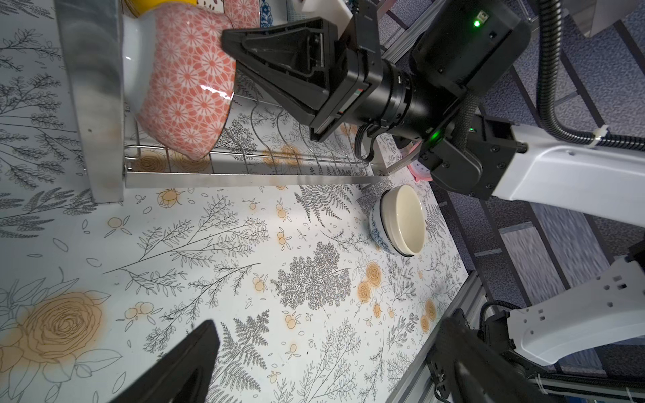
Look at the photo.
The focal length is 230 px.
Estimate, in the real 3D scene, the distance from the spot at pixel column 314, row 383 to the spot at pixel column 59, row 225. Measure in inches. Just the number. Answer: 11.4
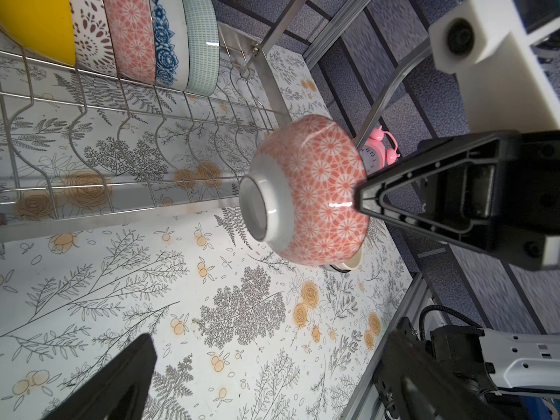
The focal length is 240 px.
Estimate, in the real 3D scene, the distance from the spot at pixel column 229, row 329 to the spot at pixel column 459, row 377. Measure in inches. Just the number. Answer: 14.2
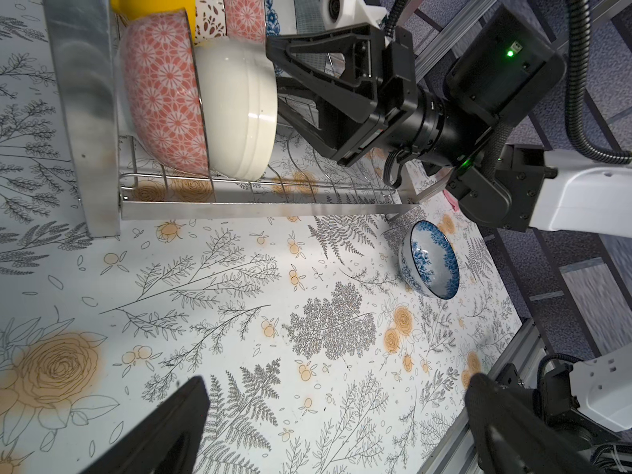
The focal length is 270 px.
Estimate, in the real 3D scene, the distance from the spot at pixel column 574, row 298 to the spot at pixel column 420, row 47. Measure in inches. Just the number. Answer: 28.6
